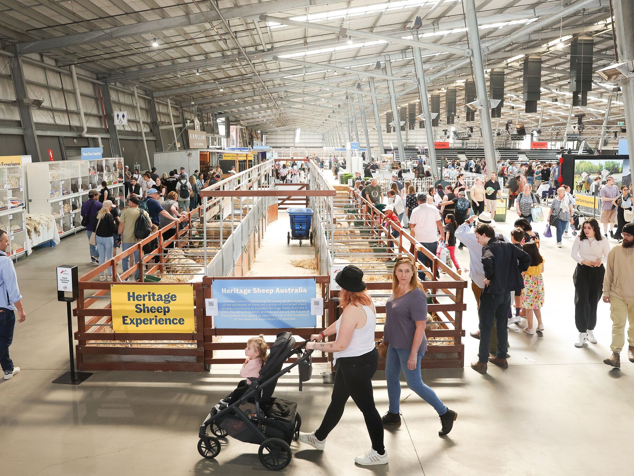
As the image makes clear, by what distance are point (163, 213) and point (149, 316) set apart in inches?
216

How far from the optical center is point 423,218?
9.52 metres

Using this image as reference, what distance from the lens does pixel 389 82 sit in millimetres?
30273

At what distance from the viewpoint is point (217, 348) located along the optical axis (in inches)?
230

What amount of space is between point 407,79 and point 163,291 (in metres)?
25.9

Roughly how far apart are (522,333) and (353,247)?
4.45 metres

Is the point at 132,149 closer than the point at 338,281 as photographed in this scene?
No

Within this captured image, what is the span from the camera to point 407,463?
4.14 meters

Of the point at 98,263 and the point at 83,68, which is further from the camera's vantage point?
the point at 83,68

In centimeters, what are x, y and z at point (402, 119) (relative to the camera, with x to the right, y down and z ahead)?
(767, -1066, 4746)

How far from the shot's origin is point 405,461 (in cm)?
416

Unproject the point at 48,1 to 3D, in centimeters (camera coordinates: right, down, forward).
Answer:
(-674, -594, 1297)

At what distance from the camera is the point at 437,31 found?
22.3 meters

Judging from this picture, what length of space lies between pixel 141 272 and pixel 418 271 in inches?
178

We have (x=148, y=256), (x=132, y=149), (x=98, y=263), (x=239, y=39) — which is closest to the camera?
(x=148, y=256)

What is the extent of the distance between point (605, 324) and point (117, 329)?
257 inches

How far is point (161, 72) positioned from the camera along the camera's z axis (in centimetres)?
2317

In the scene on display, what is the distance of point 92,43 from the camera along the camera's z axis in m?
18.6

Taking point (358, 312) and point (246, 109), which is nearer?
point (358, 312)

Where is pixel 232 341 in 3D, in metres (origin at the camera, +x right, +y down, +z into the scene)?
(-1.10, 1.35, 6.80)

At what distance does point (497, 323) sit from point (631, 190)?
9.80m

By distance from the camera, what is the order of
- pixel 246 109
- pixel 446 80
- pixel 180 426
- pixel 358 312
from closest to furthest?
pixel 358 312 < pixel 180 426 < pixel 446 80 < pixel 246 109

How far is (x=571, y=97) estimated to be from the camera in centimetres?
4178
